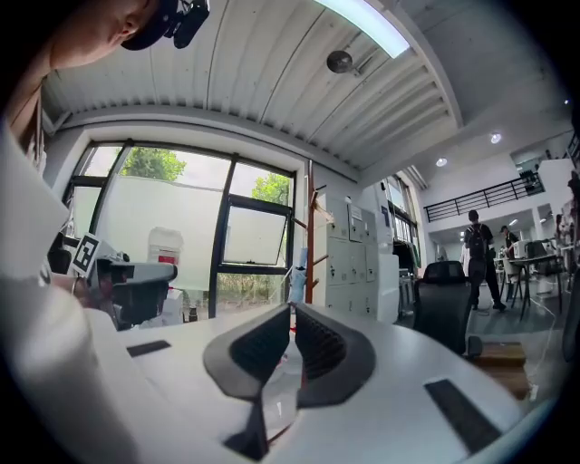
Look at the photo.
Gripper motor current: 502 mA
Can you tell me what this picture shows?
It is a wide fisheye view past a pair of dark gripper fingers into a bright workspace with big windows, lockers, an office chair and people in the background.

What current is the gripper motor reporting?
The gripper motor is reporting a current of 502 mA.

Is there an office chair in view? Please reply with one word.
Yes

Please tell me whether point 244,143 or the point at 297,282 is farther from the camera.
point 244,143

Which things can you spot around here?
I can see gripper fingers, windows, white lockers, a wooden coat stand, a black office chair, a ceiling light, a railing and some people.

